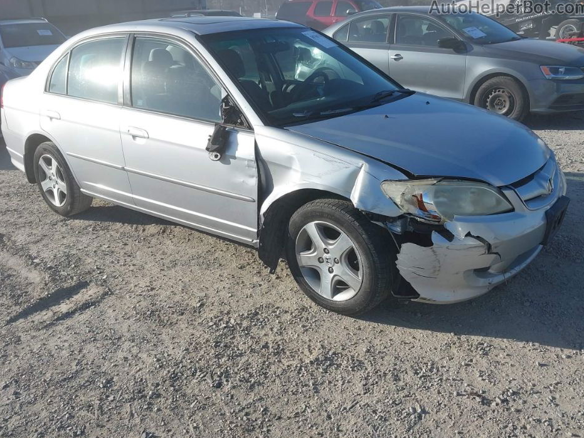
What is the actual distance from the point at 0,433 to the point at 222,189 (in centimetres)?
181

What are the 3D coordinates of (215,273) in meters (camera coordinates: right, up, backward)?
(-0.55, -0.39, -4.01)

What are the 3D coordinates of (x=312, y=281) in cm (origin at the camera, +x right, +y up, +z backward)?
(12, -38, -346)

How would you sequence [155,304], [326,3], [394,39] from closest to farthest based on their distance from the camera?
[155,304] → [394,39] → [326,3]

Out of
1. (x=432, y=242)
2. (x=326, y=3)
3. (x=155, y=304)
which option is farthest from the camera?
(x=326, y=3)

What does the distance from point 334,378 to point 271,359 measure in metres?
0.38

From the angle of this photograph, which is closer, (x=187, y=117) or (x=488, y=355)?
(x=488, y=355)

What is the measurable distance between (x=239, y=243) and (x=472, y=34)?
547 centimetres

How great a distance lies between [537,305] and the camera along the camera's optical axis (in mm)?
3358

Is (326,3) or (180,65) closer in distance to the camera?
(180,65)

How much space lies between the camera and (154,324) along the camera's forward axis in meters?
3.43

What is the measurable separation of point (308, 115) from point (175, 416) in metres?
1.98

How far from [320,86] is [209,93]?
2.59 feet

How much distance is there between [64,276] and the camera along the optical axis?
407 centimetres

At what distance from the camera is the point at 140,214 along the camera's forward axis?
527cm

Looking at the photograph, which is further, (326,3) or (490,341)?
(326,3)

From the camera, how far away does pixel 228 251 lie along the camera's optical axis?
14.2 ft

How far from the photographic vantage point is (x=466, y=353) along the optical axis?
3.00m

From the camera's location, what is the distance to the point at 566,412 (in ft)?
8.30

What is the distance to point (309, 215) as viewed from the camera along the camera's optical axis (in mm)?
3266

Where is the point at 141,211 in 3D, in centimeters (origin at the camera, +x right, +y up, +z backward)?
(-118, 6, -440)

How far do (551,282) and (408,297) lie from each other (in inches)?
43.0

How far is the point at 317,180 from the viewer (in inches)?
126
